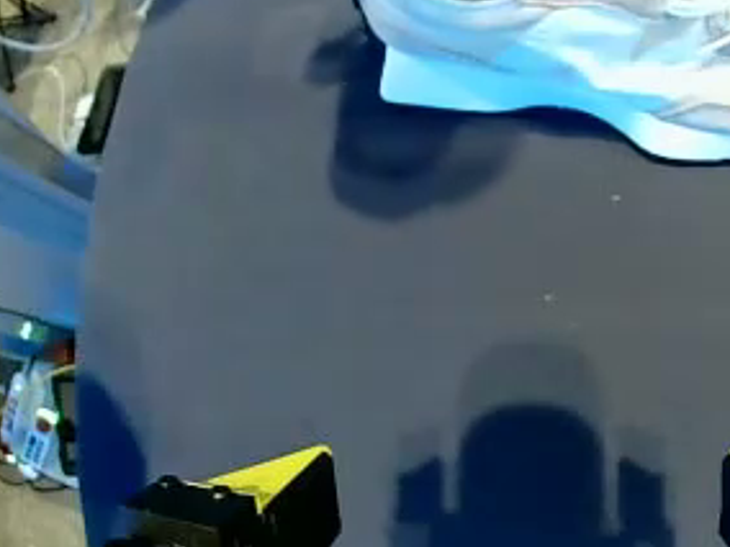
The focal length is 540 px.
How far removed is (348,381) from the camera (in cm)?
27.5

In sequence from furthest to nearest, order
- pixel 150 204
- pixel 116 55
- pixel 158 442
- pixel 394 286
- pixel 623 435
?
pixel 116 55
pixel 150 204
pixel 158 442
pixel 394 286
pixel 623 435

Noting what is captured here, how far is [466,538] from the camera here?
24.0 centimetres

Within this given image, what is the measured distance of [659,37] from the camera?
0.191m

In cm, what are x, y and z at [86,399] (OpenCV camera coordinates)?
(-19.8, 8.3, 33.1)

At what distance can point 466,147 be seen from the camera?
282mm

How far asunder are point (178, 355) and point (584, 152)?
0.849ft

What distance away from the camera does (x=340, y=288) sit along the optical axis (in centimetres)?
28.7

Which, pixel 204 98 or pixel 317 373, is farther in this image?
pixel 204 98

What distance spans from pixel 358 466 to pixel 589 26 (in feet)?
0.766

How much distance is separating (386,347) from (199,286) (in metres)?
0.123

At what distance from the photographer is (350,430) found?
0.884ft

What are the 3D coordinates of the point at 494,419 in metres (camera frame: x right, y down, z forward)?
(0.060, 0.071, 0.248)

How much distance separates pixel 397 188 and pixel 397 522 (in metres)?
0.174

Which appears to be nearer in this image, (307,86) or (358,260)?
(358,260)

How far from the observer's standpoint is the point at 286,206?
1.012ft

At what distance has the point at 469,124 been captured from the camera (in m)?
0.285

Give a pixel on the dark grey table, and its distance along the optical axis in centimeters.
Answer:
(523, 276), 25.8 centimeters
